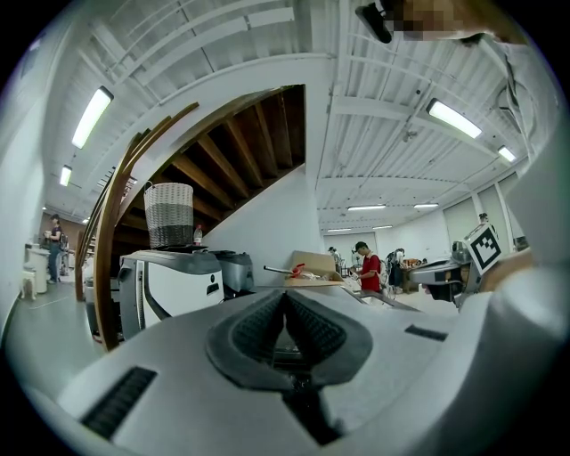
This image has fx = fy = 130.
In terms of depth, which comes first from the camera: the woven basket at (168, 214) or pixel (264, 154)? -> The woven basket at (168, 214), by the look of it.
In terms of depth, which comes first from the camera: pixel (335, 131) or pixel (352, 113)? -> Pixel (352, 113), by the look of it.
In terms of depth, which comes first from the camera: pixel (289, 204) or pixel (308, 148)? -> Pixel (308, 148), by the look of it.
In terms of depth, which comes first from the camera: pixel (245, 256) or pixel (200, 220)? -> Pixel (245, 256), by the look of it.
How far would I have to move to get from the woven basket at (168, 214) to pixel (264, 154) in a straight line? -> Looks like 1.24 m.
